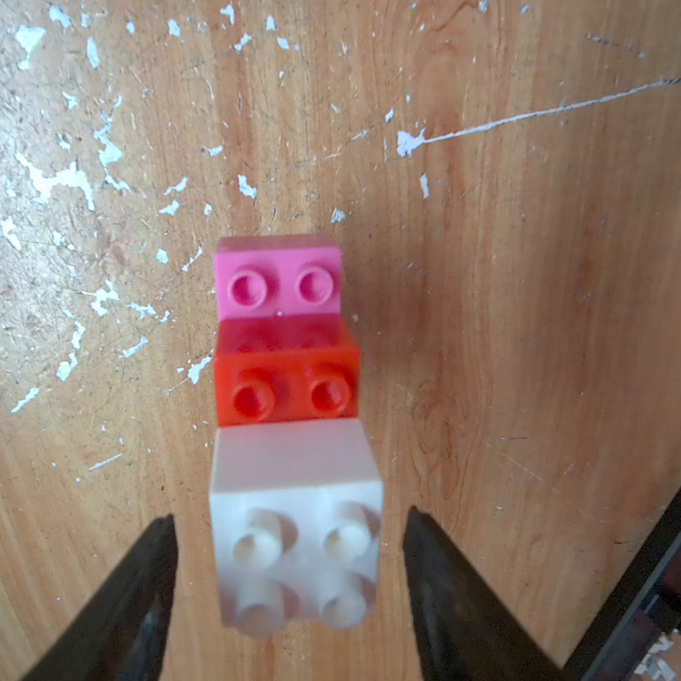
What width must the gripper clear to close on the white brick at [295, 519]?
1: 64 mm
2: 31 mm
2
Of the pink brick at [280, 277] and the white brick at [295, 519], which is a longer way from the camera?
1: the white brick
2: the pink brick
2
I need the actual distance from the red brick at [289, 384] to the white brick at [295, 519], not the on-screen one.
25 mm.
